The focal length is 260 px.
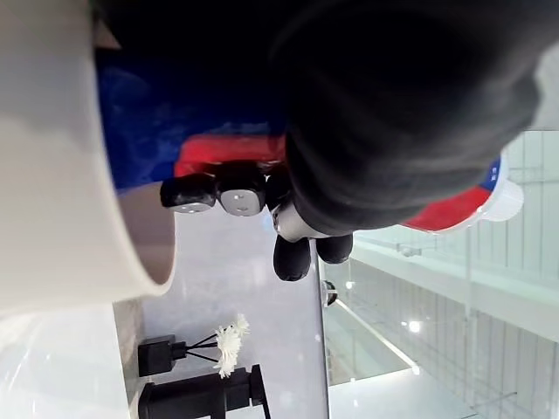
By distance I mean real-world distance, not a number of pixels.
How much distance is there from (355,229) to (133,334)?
0.354 m

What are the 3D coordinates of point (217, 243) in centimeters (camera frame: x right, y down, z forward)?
(-10.5, 4.0, 39.5)

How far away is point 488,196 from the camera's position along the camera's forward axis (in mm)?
122

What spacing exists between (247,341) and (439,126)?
43.2cm

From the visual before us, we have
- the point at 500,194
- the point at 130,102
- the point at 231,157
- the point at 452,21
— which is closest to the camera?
the point at 452,21

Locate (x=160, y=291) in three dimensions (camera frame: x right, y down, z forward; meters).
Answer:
(-0.038, 0.022, 0.081)

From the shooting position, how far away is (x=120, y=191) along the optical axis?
80 millimetres

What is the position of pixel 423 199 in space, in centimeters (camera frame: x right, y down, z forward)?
(3.4, -0.4, 6.7)

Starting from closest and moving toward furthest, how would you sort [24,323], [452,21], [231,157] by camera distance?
1. [452,21]
2. [231,157]
3. [24,323]

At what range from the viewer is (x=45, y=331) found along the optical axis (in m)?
0.250

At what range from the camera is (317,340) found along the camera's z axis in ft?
1.462

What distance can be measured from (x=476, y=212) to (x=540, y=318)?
6.883ft

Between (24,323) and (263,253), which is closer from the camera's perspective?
(24,323)

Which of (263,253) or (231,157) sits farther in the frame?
(263,253)

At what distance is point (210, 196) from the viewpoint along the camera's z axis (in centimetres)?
10.2

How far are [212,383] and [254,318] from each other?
100 mm

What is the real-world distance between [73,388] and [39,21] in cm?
34.2

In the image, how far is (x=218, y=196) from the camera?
101mm

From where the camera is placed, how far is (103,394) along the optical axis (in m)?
0.273

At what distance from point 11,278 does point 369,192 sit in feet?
0.259

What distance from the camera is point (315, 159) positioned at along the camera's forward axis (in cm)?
6.4

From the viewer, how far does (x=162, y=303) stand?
379mm

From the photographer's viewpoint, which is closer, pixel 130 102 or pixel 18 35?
pixel 18 35
